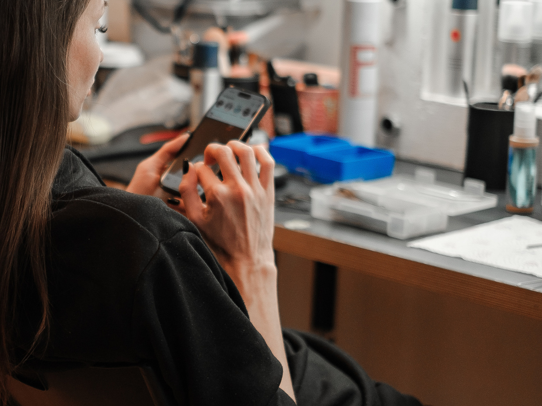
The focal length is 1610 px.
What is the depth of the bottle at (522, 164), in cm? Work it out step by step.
Endpoints: (524, 101), (520, 213)
Actual span ≈ 14.3 cm
Span in pixels = √((524 - 520)² + (213 - 101)²) = 112 px
Depth = focal length × actual span / span in pixels = 1610 × 14.3 / 112 = 205.6 cm
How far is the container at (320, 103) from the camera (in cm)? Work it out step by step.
Endpoints: (315, 72), (315, 133)
Actual span ≈ 9.5 cm
Span in pixels = 133 - 72 = 61 px
Depth = focal length × actual span / span in pixels = 1610 × 9.5 / 61 = 250.7 cm
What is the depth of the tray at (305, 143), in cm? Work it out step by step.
Endpoints: (269, 145), (350, 145)
Actual span ≈ 11.7 cm
Span in pixels = 350 - 269 = 81 px
Depth = focal length × actual span / span in pixels = 1610 × 11.7 / 81 = 232.6 cm
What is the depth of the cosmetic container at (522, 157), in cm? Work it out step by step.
Endpoints: (525, 101), (519, 213)
Actual span ≈ 14.3 cm
Span in pixels = √((525 - 519)² + (213 - 101)²) = 112 px
Depth = focal length × actual span / span in pixels = 1610 × 14.3 / 112 = 205.6 cm
